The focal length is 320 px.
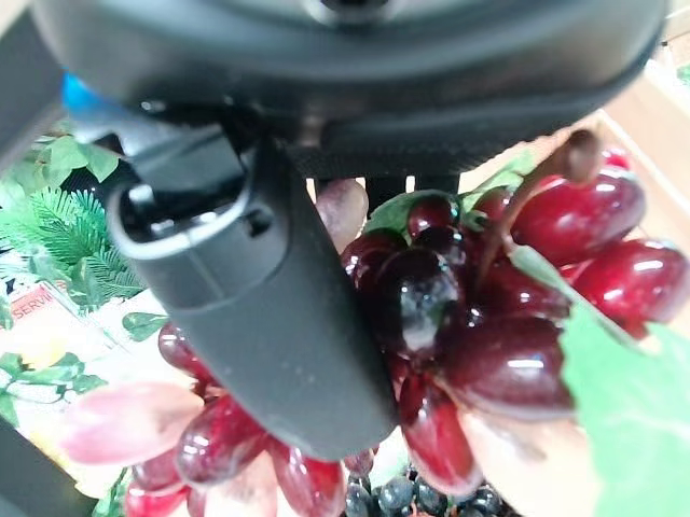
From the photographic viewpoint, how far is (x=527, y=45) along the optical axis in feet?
0.13

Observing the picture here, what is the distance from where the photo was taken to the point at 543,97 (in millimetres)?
49

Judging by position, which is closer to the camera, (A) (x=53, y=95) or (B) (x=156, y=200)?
(B) (x=156, y=200)

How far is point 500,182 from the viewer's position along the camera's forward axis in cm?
10.5

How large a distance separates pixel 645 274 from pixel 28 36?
15.7cm

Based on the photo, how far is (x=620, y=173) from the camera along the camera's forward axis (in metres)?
0.08

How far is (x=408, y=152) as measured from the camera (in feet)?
0.23

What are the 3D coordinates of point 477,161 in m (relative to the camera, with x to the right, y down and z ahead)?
(0.031, -0.025, 0.075)

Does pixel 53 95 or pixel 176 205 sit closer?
pixel 176 205

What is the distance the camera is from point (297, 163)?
0.08 metres

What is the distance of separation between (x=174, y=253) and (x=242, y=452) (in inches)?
2.33

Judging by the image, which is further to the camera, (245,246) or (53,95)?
(53,95)

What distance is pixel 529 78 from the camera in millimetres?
45

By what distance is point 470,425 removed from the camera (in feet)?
0.26

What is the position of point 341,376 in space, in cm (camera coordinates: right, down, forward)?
(0.0, 2.4, 7.2)

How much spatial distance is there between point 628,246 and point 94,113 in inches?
4.52

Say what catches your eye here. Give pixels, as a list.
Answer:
- red grapes (507, 312)

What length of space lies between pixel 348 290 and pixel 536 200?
5.6 centimetres
